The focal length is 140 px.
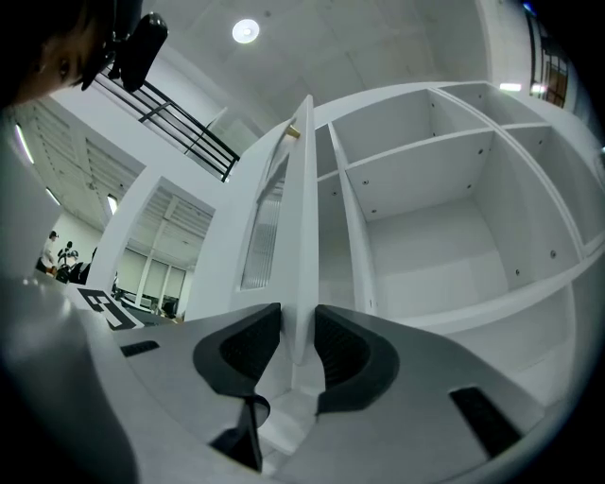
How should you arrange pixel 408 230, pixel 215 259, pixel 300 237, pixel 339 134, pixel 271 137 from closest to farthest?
pixel 300 237, pixel 408 230, pixel 339 134, pixel 215 259, pixel 271 137

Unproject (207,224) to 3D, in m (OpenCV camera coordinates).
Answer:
(-1.710, -0.245, 2.333)

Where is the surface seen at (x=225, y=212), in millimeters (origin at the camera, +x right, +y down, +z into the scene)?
(-785, -267, 1370)

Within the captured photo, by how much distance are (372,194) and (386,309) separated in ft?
1.04

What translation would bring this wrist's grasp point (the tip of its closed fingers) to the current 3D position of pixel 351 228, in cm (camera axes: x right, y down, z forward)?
(9.0, -6.9, 12.2)

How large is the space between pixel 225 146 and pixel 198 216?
1.31 m

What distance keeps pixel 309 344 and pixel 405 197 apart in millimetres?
426

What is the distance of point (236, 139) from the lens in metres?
3.21

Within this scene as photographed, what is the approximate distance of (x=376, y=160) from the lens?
0.26 meters

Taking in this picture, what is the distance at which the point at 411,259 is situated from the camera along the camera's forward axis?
34.5 centimetres

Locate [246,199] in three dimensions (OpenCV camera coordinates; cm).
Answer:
(-47.2, -32.7, 116.3)

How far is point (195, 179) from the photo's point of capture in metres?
1.43

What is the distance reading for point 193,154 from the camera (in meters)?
1.71

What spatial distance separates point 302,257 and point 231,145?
4.53m

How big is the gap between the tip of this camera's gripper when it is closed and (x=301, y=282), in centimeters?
1.9

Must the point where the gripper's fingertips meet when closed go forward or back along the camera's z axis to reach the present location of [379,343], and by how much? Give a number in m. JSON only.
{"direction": "back", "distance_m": 0.056}

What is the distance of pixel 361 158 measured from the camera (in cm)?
54.9

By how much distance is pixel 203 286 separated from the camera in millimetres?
1007

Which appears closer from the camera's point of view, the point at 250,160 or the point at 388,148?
the point at 388,148

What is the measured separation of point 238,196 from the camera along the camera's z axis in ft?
4.37

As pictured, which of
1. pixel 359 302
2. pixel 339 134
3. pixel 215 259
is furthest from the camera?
pixel 215 259

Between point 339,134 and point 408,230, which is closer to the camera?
point 408,230

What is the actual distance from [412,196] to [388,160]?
0.515 ft

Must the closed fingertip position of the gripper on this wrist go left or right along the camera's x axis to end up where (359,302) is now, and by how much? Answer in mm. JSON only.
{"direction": "right", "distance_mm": 86}

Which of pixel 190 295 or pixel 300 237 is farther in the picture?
pixel 190 295

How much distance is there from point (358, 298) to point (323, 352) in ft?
0.36

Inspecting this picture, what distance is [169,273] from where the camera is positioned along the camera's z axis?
184.95 inches
